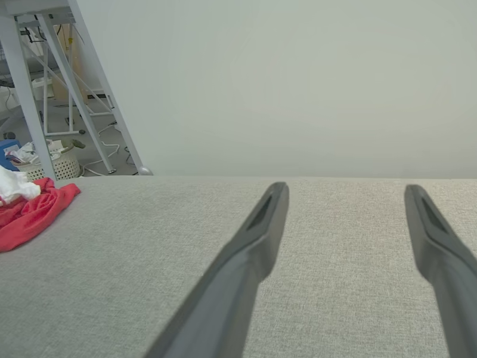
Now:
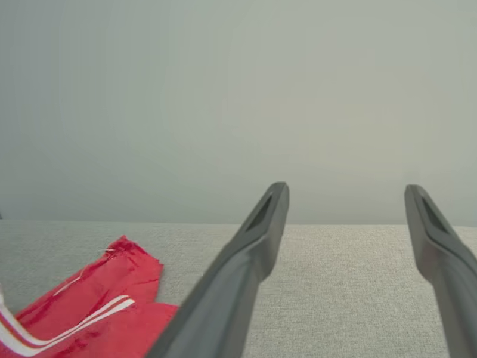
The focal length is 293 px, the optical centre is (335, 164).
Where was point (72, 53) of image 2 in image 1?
[204, 41]
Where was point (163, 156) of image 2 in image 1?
[277, 123]
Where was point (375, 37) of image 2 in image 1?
out of view
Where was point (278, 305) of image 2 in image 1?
[403, 234]
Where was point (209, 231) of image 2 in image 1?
[330, 182]
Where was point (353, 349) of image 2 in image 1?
hidden
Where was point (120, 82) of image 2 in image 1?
[242, 62]
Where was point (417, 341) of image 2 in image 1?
out of view
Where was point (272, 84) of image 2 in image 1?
[371, 52]
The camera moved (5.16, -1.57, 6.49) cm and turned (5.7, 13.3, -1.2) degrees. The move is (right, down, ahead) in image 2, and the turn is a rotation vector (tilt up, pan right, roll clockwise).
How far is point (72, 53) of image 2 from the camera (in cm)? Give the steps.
Match in image 1: (204, 41)
Lens distortion: too large to triangulate
Depth ~ 49.6 cm
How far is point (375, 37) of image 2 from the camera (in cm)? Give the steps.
Match in image 1: out of view, so can't triangulate
Depth ~ 48.7 cm
